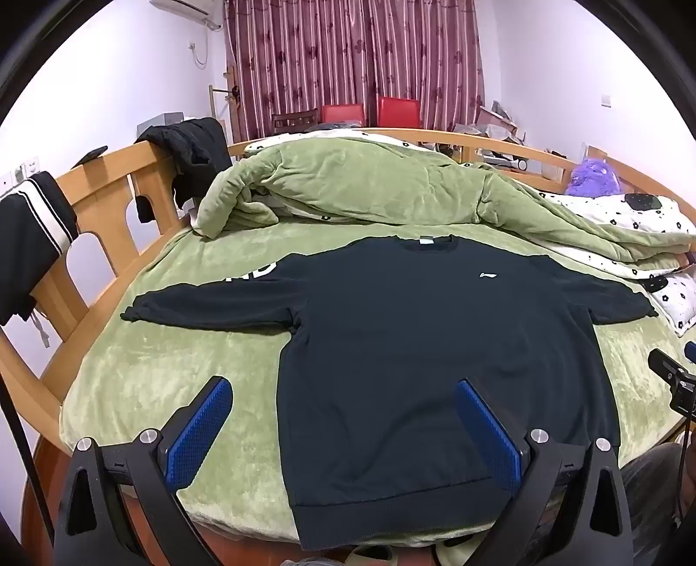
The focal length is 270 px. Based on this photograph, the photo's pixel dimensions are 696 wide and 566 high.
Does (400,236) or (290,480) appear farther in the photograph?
(400,236)

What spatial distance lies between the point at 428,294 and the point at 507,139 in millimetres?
1982

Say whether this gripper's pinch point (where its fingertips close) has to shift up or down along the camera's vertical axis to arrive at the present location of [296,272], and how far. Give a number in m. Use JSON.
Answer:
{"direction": "up", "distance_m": 0.098}

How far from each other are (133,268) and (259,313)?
1.622ft

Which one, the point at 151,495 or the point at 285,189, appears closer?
the point at 151,495

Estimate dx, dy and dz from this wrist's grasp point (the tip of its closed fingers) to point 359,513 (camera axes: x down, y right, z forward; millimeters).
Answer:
(185, 17, 86)

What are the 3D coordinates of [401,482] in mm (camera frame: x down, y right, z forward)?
(195, 63, 239)

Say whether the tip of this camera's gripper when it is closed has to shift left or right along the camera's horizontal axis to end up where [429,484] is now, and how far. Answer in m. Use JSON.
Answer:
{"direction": "right", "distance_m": 0.095}

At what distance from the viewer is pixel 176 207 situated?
0.86m

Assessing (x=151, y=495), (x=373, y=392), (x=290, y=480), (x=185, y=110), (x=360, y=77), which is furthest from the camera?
(x=360, y=77)

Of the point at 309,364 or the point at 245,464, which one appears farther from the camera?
the point at 309,364

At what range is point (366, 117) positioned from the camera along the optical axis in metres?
1.88

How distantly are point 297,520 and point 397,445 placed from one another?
14.3 centimetres

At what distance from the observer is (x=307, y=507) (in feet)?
0.74

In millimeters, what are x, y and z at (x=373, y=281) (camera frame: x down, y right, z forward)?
(-43, 58, 517)

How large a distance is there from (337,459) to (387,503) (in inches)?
3.01

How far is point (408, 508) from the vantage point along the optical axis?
0.707ft

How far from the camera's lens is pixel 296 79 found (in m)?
1.70

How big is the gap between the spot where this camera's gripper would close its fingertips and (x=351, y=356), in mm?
251

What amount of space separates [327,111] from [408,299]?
6.913 feet

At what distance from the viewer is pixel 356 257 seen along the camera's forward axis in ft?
1.93

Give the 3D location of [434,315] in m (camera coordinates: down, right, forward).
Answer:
(0.021, 0.154, 0.437)

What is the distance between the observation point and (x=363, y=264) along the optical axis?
0.57 meters

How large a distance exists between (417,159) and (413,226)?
0.32 metres

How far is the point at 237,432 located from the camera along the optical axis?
0.973 feet

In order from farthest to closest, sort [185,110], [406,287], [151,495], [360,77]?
1. [360,77]
2. [185,110]
3. [406,287]
4. [151,495]

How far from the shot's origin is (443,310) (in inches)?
17.60
